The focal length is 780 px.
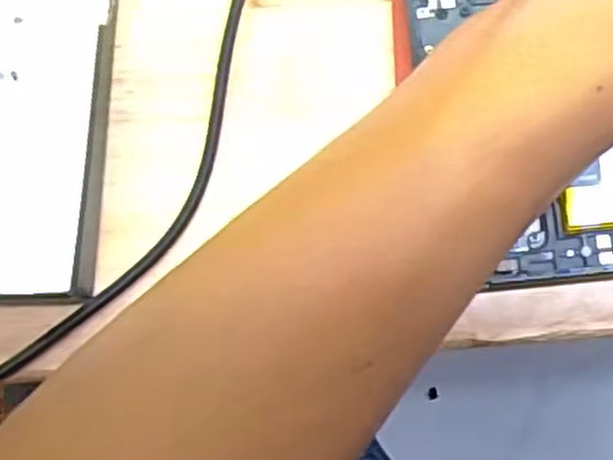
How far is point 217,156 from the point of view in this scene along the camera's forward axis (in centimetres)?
23.7

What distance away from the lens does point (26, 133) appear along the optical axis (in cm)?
25.3

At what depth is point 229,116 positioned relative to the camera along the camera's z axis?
238 mm

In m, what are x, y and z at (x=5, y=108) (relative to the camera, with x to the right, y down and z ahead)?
(-0.092, -0.038, 0.246)

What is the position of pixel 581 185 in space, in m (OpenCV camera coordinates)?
(0.078, -0.013, 0.216)

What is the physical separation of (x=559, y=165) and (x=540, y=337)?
73 mm

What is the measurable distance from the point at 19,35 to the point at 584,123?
17.2 cm

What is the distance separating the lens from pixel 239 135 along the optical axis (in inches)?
9.45

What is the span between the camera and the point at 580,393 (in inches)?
36.06

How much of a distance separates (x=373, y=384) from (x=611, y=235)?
0.282ft

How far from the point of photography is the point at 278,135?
9.67 inches

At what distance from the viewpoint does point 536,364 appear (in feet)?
3.051

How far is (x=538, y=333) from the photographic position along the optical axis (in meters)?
0.224

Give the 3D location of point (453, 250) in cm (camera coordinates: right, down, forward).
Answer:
(3.2, 0.4, 16.6)

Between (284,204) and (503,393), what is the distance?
0.801 metres

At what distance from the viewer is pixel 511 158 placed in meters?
0.162
